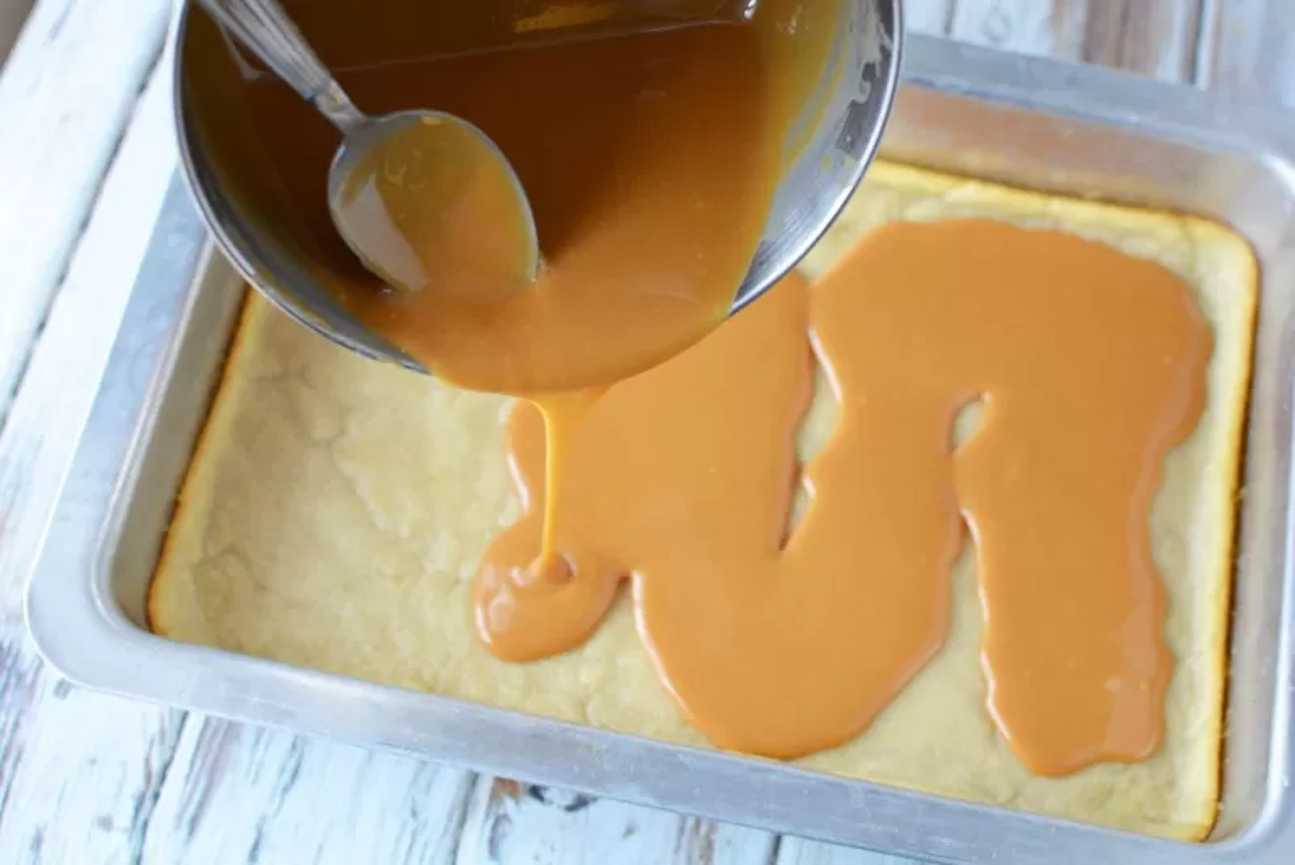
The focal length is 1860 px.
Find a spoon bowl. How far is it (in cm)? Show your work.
Pixel: (433, 204)
Endpoints: (339, 148), (538, 268)
Span in the image = √((538 - 339)² + (268 - 148)²) = 232 px
Physical span ≈ 5.4 cm
Distance from the camera = focal length · physical span / span in the image = 1860 · 5.4 / 232 = 43.3 cm
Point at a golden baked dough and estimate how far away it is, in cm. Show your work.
Pixel: (424, 496)
Endpoints: (174, 520), (1226, 561)
Span in the image = √((1226 - 174)² + (561 - 520)²) = 1053 px
Physical span ≈ 28.9 cm
Distance from the camera = focal length · physical span / span in the image = 1860 · 28.9 / 1053 = 51.0 cm
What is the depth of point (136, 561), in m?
0.487
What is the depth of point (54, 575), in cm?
46.7
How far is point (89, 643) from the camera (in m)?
0.465
